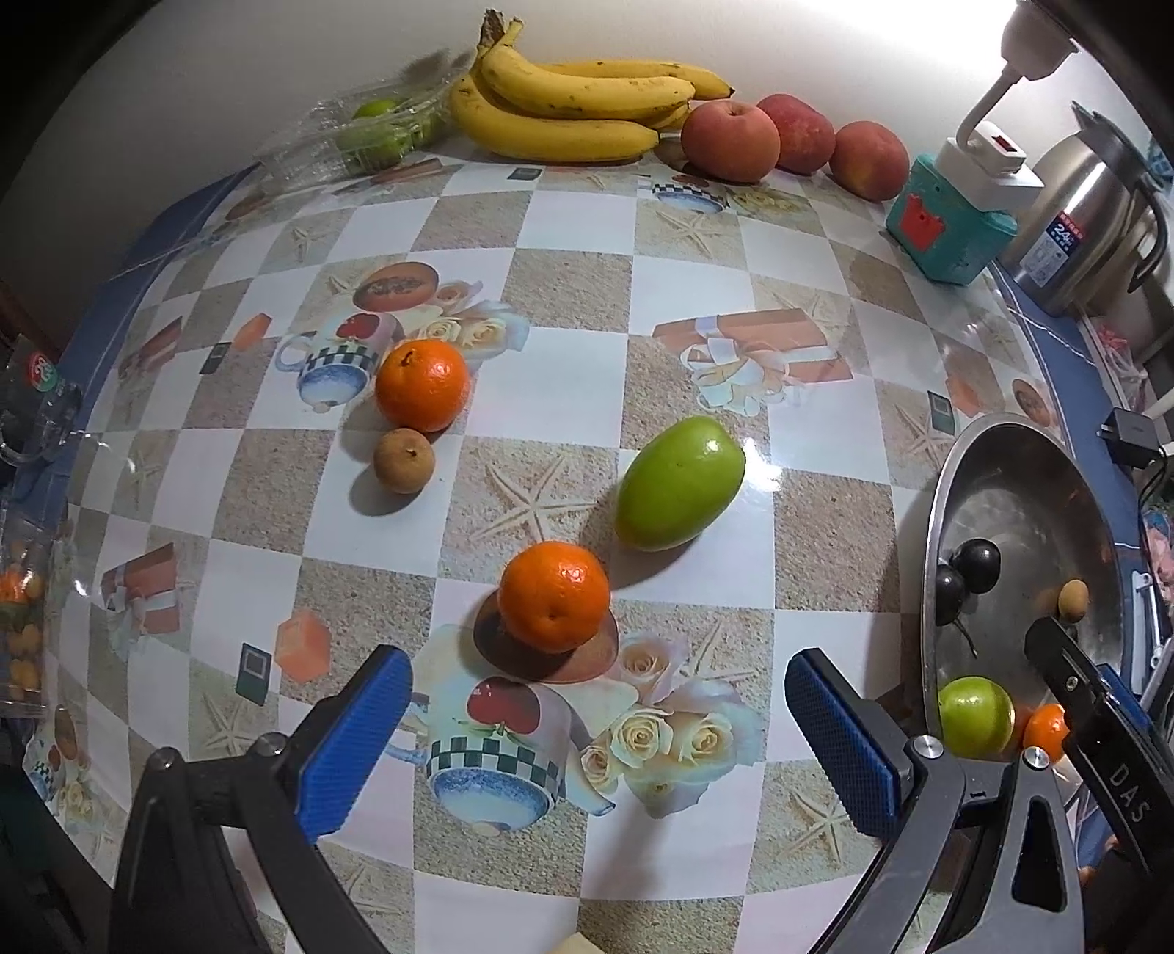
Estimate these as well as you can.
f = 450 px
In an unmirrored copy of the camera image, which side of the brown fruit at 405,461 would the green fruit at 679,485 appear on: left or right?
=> right
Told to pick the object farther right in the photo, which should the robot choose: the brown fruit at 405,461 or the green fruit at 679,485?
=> the green fruit
